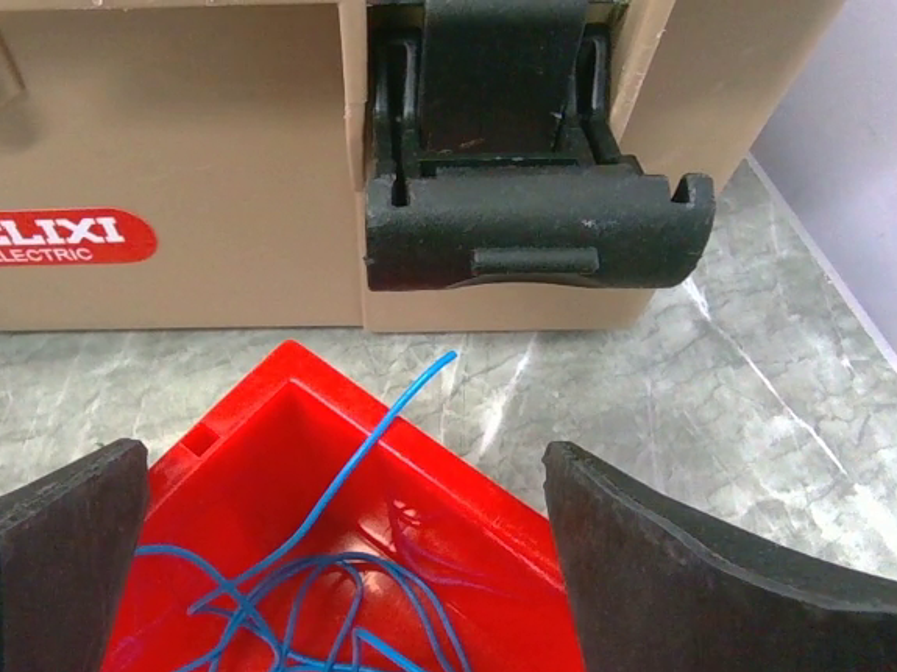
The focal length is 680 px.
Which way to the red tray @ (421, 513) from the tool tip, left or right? right
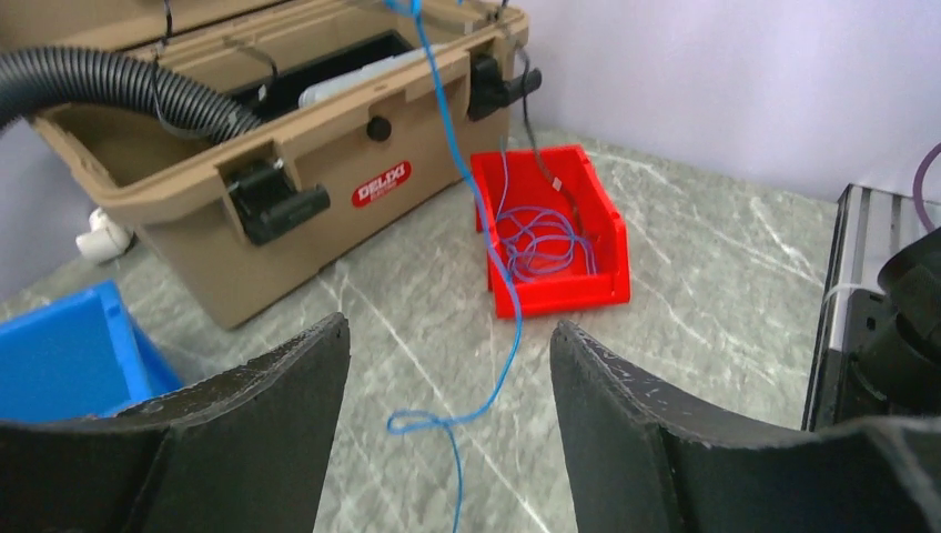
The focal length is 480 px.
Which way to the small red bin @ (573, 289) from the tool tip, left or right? right
